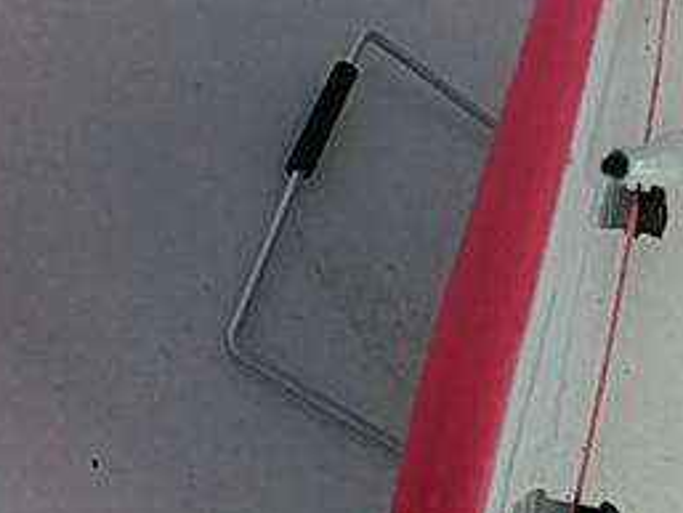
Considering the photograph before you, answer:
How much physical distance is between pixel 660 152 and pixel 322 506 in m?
0.225

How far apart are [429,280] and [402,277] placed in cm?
1.3

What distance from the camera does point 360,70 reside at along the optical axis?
38.1 cm

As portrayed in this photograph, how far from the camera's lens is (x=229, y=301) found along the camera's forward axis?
0.318m

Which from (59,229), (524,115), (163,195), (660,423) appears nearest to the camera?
(524,115)

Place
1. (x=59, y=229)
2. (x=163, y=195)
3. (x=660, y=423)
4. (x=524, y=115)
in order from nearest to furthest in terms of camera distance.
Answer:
(x=524, y=115) → (x=59, y=229) → (x=163, y=195) → (x=660, y=423)

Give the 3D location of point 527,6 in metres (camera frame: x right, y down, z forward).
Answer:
(0.095, -0.129, 0.448)

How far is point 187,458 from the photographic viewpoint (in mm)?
292

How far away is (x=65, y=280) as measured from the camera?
293mm

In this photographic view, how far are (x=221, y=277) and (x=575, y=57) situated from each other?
0.835 ft

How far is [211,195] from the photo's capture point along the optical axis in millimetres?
329

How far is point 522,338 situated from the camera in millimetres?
64

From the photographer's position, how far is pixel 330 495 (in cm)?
31.0

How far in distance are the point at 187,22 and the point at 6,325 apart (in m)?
0.142

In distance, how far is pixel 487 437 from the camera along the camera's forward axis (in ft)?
0.199

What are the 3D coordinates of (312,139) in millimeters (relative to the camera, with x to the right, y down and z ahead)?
(-12, -45, 352)

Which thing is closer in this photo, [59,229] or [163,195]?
[59,229]

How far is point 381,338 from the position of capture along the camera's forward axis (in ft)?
1.118

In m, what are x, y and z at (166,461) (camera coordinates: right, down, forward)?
(-0.058, 0.067, 0.288)

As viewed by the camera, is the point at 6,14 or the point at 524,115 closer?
the point at 524,115

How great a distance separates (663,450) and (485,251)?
35.9cm

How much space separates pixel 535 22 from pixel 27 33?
27.9 centimetres

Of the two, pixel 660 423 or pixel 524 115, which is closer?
pixel 524 115
